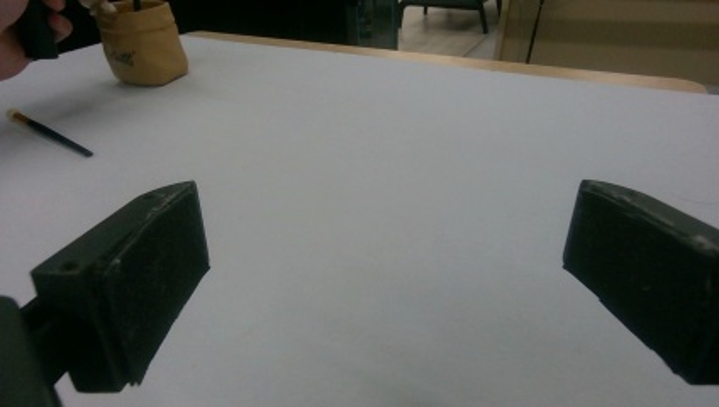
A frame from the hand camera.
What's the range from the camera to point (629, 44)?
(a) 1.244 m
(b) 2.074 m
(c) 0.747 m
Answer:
a
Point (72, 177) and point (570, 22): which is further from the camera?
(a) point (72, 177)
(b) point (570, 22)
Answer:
b
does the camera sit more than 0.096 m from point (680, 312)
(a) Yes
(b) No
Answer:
b
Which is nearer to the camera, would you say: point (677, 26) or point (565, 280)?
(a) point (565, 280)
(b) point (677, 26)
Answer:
a
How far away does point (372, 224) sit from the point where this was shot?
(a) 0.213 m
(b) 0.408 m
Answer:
a
